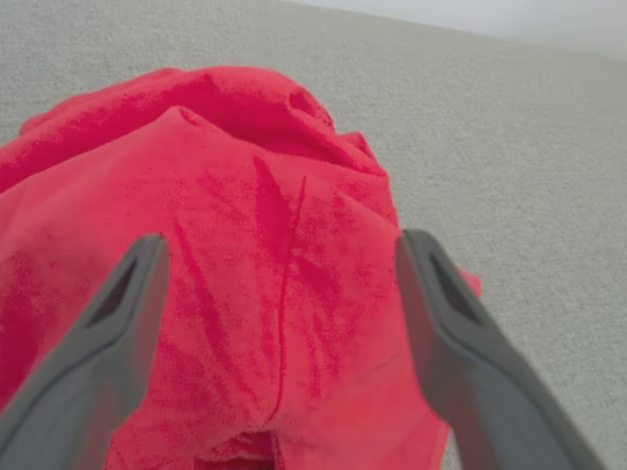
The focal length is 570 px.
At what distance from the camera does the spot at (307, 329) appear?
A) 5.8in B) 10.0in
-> A
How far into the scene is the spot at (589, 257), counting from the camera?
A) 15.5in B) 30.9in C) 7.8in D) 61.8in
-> A
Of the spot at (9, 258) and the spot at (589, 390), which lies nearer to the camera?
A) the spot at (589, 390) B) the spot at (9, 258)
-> B
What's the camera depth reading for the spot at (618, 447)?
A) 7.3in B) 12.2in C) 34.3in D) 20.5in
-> B
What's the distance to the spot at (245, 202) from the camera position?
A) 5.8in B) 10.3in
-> A
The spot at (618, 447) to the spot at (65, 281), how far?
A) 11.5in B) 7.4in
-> A
